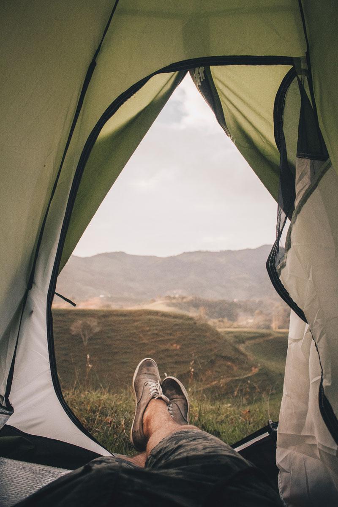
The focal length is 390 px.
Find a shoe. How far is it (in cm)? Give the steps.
Position in the image: (143, 398)
Edge pixels: (136, 448), (149, 357)
Span in pixels = sqrt((149 - 136)**2 + (448 - 357)**2) = 92 px
True span ~ 27.0 cm
Depth = focal length * true span / span in pixels = 390 * 27.0 / 92 = 114.5 cm
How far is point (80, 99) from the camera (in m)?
0.995
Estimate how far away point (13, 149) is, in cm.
93.3
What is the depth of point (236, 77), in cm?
102.9
